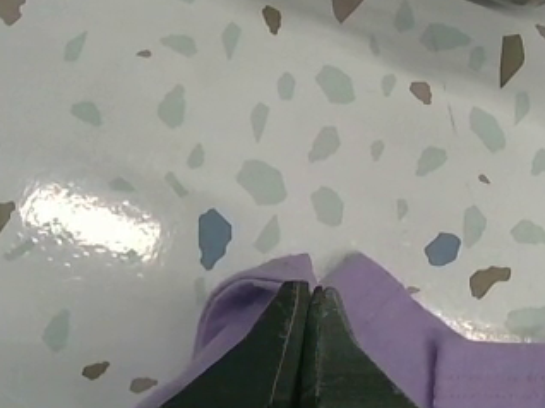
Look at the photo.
I wonder if pixel column 410, row 240 is further away from the camera than pixel column 307, row 343.
(1) Yes (2) No
1
Work out how far pixel column 184, row 155 is from pixel column 384, row 103.
(1) 0.155 m (2) 0.293 m (3) 0.082 m (4) 0.044 m
3
Need depth of pixel column 353, row 314 from the camera.
(1) 0.240 m (2) 0.600 m (3) 0.379 m
1
Need depth of pixel column 384, row 103 from the camera.
(1) 0.267 m (2) 0.122 m (3) 0.584 m
1
Work out how far pixel column 184, row 155 is from the camera's viewpoint.
(1) 0.173 m (2) 0.253 m
2
Where along the depth axis is pixel column 65, row 71, counting from the camera?
(1) 0.255 m (2) 0.465 m
1
distance camera pixel column 182, row 364
(1) 0.118 m (2) 0.029 m (3) 0.238 m (4) 0.058 m
3
